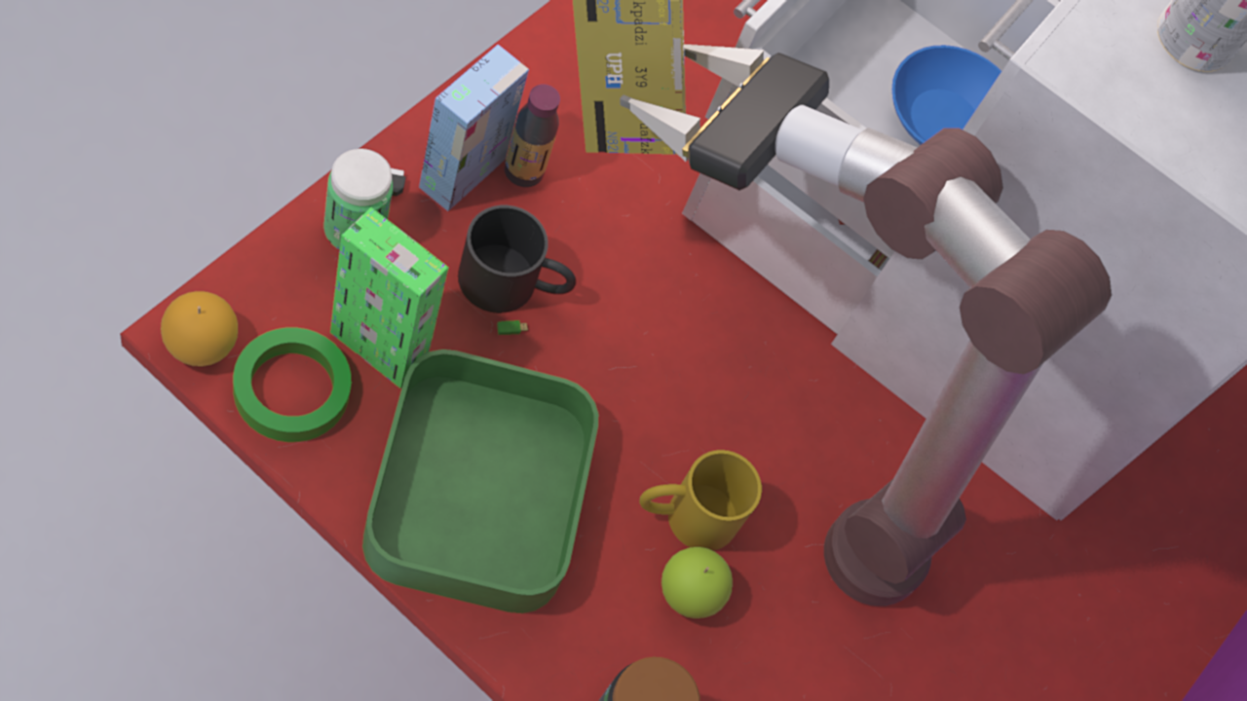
From the viewpoint, the surface at (168,446) is farther than the bin at (481,482) by approximately 0.76 m.
The camera's distance to the mug at (510,253) comes out to 1.73 m.
The distance from the camera to the surface at (1015,450) is 1.69 m.
In camera coordinates, the surface at (64,461) has a depth of 2.33 m.
In the depth comparison of the surface at (1229,393) and the surface at (369,314), the closer one is the surface at (369,314).
The box at (472,127) sits 1.62 m from the camera.
In this image, the depth of the surface at (656,47) is roughly 1.45 m.
